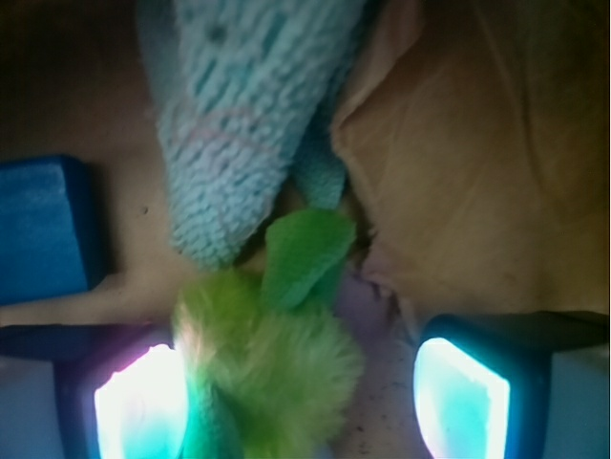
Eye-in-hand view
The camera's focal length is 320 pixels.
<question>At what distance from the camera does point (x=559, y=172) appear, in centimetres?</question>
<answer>About 7.9 centimetres from the camera.</answer>
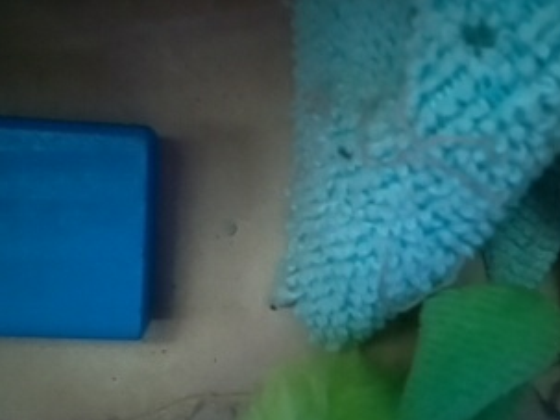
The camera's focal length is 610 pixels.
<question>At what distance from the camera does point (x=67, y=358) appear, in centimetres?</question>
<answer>About 10.0 centimetres from the camera.</answer>
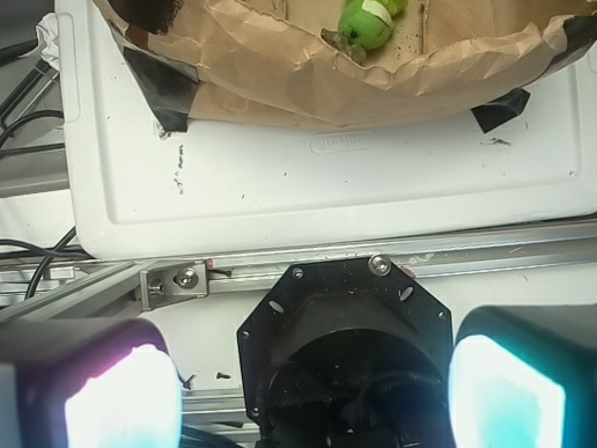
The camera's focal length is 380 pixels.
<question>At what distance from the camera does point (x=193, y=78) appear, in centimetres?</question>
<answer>About 20.3 centimetres from the camera.</answer>
